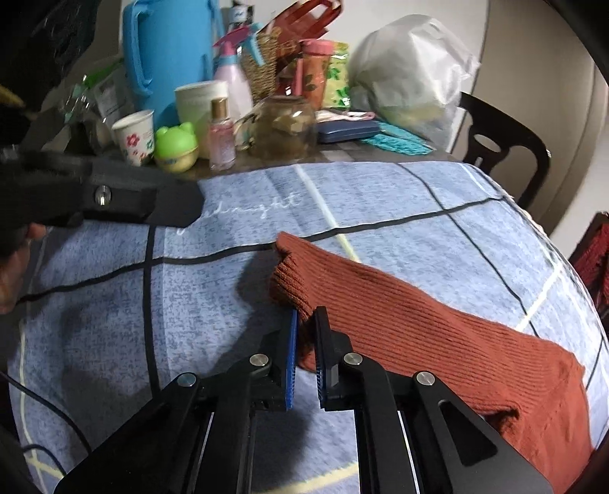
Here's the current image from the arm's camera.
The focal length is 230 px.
Work out whether the blue checked cloth at pixel (133, 304) or pixel (348, 174) is the more distant one. Answer: Pixel (348, 174) is farther.
How far is the rust-red ribbed knit garment at pixel (400, 323) located from pixel (435, 269)? Answer: Around 7.5 centimetres.
Which is closest to the camera between pixel (153, 85) and the rust-red ribbed knit garment at pixel (400, 323)? Answer: The rust-red ribbed knit garment at pixel (400, 323), I think.
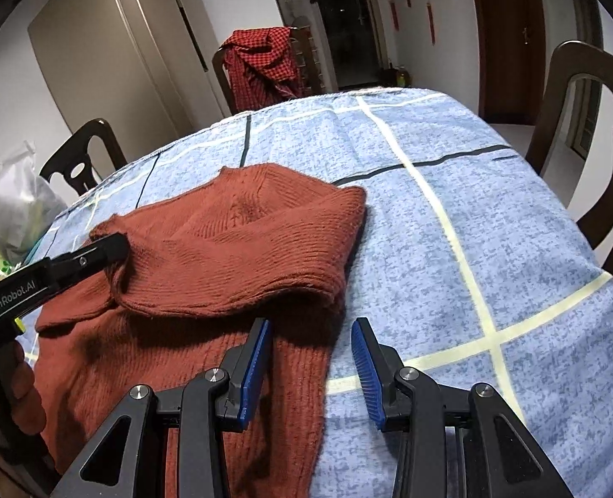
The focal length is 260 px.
Work out whether the chair at pixel (223, 79) or pixel (357, 88) is the more distant one. Answer: Pixel (357, 88) is farther.
How far is the red checked garment at pixel (265, 62) located from the chair at pixel (223, 79)? Answer: Around 19.6 centimetres.
Which is closest to the camera between pixel (319, 446) and the red checked garment at pixel (265, 62)? Answer: Pixel (319, 446), I think.
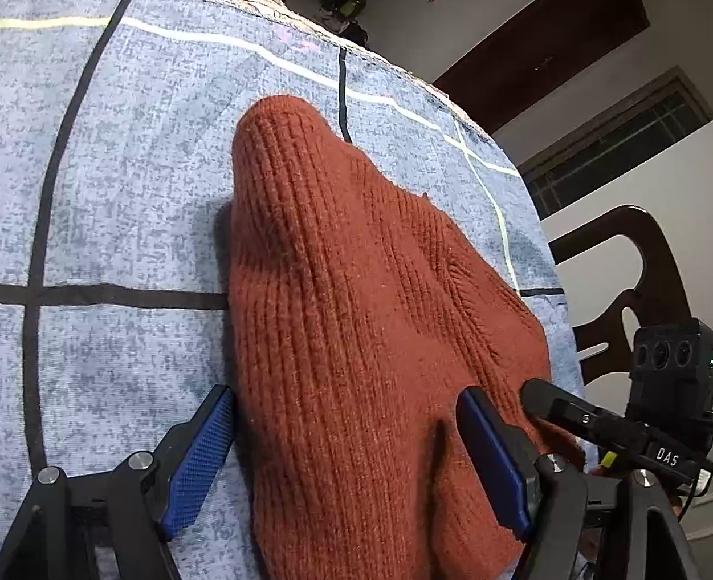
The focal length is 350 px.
How far is the blue checked worktop at pixel (122, 189) located from the rust sweater at pixel (362, 337)? Answer: Around 10.7 centimetres.
Which is closest to the camera between the blue checked worktop at pixel (122, 189) and pixel (493, 50)? Answer: The blue checked worktop at pixel (122, 189), I think.
